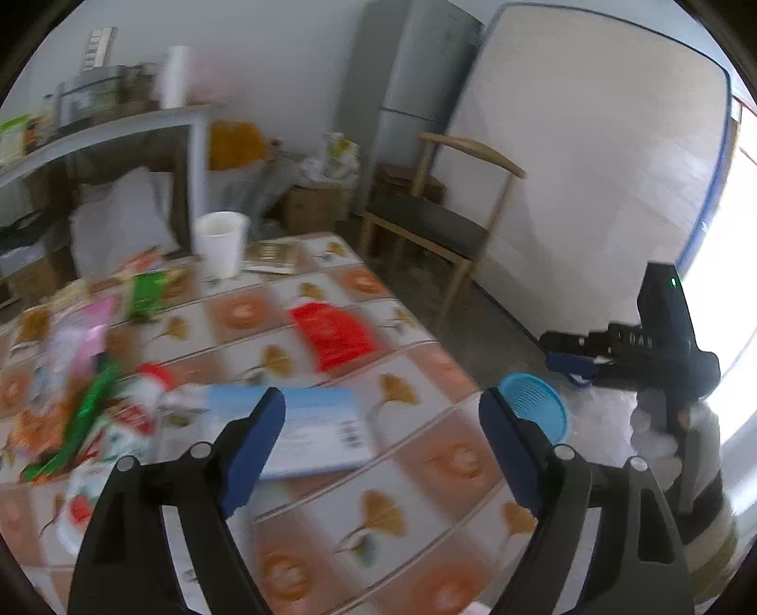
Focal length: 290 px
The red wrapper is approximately 2.5 inches in width.
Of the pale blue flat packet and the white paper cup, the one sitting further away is the white paper cup.
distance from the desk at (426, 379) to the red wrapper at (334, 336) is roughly 4.7 inches
